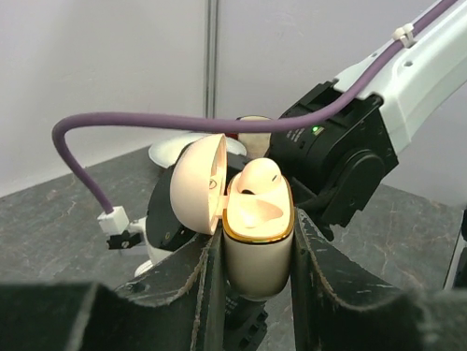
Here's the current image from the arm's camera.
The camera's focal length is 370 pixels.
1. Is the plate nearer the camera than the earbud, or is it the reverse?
the earbud
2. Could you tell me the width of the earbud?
1.5 cm
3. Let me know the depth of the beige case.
11.3 cm
